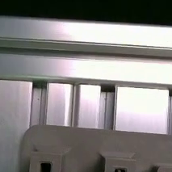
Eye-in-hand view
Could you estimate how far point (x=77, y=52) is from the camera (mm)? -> 191 mm.
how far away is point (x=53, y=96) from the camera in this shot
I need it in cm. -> 18.5 cm.
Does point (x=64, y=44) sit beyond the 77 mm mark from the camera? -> Yes.
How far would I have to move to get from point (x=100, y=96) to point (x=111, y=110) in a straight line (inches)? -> 0.4 in.
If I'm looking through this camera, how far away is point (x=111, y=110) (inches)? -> 7.3 in.
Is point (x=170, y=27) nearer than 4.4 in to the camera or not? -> No.
